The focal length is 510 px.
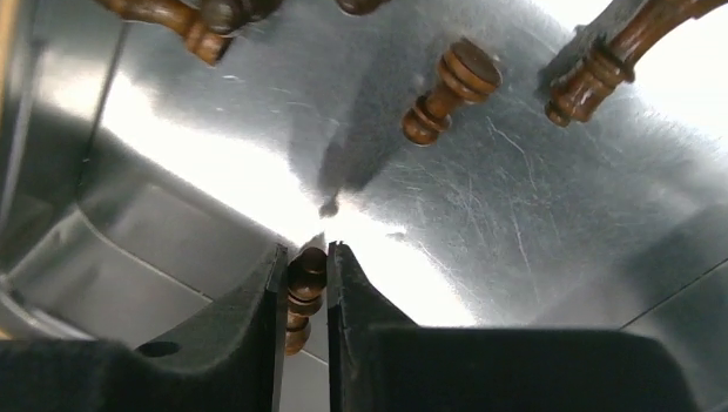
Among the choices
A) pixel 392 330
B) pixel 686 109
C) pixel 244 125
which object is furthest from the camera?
pixel 244 125

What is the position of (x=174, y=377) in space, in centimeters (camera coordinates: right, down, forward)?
(-1.6, 1.5, 4.3)

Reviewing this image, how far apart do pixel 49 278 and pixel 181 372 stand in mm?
148

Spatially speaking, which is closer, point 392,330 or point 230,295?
point 392,330

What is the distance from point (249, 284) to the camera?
4.31 inches

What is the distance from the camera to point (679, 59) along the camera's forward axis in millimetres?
125

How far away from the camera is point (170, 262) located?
7.50 inches

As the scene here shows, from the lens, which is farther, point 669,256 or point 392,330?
point 669,256

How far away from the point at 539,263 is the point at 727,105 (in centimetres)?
6.6

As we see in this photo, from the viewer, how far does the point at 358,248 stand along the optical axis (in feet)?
0.569

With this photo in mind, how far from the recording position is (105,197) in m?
0.179

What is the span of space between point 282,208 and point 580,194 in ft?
0.301

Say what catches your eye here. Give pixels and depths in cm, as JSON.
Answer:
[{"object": "gold tin tray", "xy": [493, 204], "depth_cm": 15.7}]

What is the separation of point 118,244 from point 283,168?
79 millimetres

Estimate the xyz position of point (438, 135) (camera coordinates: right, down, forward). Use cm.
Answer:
(2.0, -1.9, 13.6)

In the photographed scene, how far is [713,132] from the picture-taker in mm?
134

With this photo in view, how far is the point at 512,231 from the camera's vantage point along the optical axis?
0.162 m

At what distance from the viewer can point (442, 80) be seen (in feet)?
0.421
